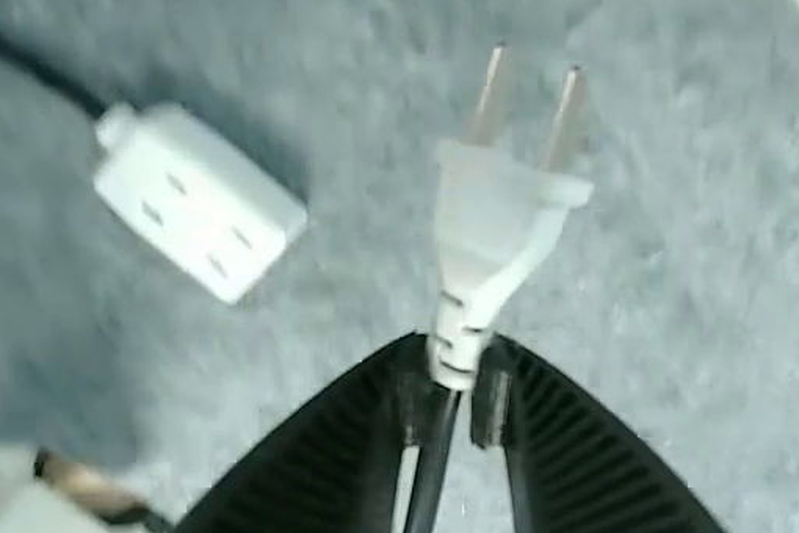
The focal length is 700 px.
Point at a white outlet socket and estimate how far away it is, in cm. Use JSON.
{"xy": [199, 198], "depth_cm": 19.9}
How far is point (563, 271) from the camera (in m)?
0.215
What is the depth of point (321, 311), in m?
0.222
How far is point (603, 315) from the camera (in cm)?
22.1
